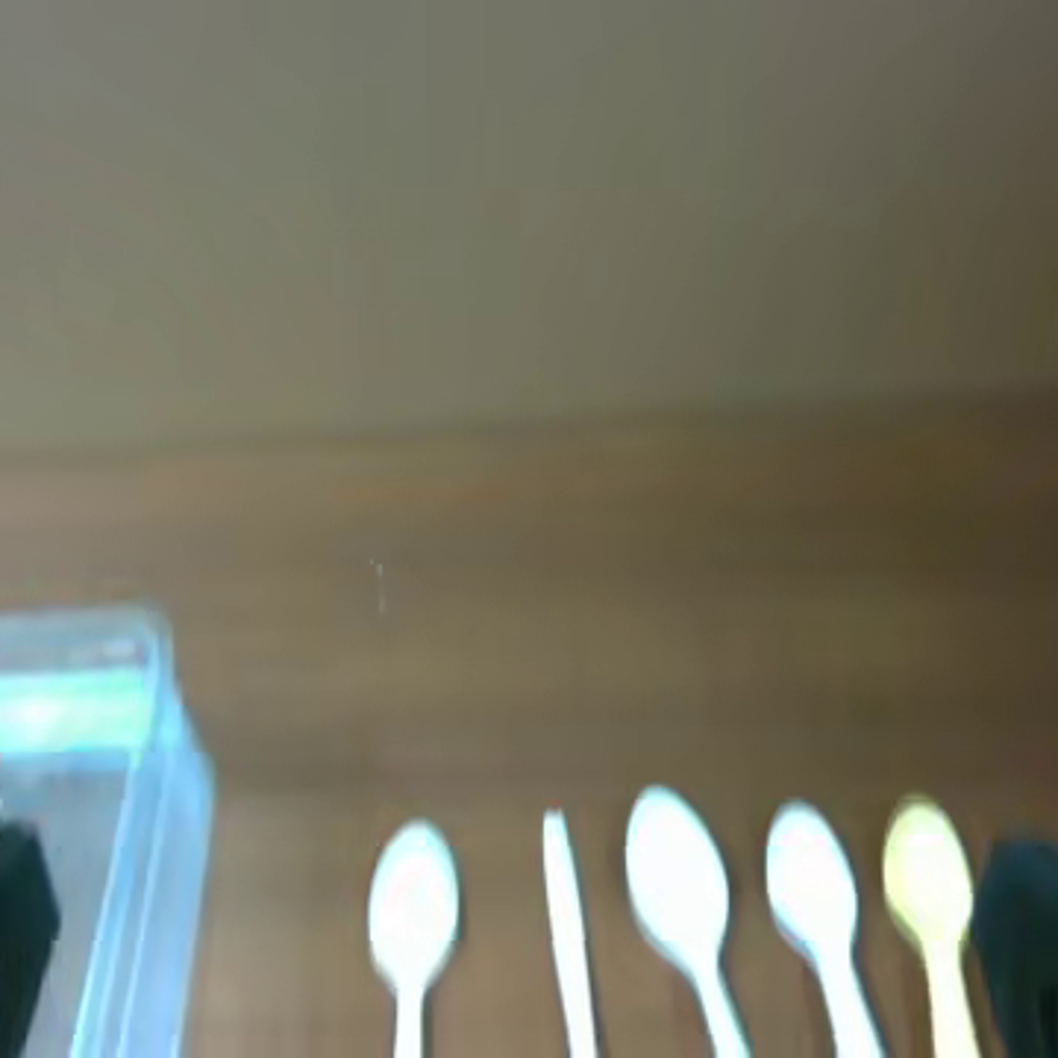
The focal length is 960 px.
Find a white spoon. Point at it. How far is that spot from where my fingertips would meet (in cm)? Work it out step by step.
Where the fingertips would meet: at (509, 875), depth ≈ 9.5 cm
White spoon: at (674, 865), depth ≈ 38.8 cm
Forward = object depth − fingertip depth = 38.8 − 9.5 = 29.3 cm
Right of the fingertips ≈ 6.7 cm
Down from the fingertips ≈ 10.4 cm
Total distance = √(forward² + right² + down²) = √(29.3² + 6.7² + 10.4²) = 31.8 cm
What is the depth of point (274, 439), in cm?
58.9
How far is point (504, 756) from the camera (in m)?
0.44
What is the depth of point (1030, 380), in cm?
57.9
